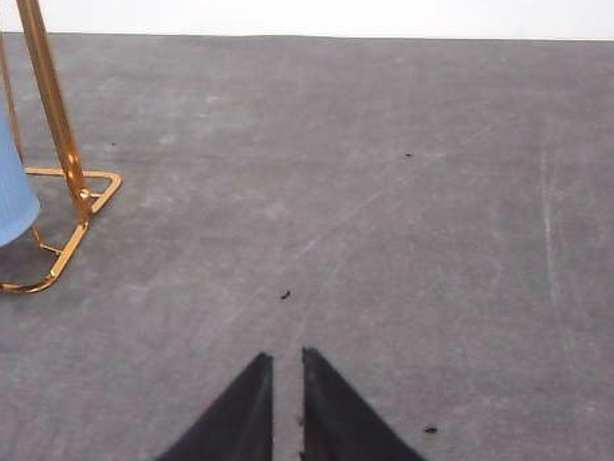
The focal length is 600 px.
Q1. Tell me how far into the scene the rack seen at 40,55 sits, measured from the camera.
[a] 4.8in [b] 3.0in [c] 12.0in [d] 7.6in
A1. c

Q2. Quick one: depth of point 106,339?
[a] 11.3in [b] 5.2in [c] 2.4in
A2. a

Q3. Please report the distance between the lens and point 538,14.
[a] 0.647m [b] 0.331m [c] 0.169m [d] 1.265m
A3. a

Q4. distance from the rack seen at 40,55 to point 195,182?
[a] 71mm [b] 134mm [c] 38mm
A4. b

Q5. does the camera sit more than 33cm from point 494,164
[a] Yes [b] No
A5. a

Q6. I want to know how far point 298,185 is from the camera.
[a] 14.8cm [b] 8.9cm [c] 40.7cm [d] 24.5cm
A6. c

